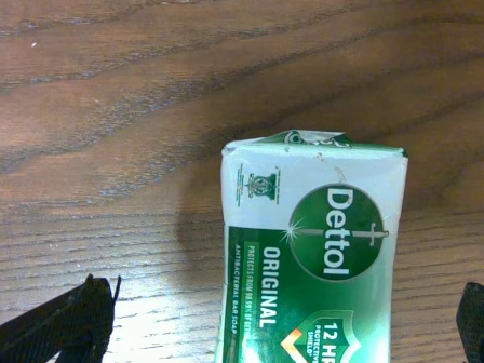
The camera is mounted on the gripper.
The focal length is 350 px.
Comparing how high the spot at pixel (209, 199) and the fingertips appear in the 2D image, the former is higher.
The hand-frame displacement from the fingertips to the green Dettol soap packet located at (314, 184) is 0.9 centimetres to the right, 2.9 centimetres up and 1.7 centimetres forward.
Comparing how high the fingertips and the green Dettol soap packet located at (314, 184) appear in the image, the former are lower.
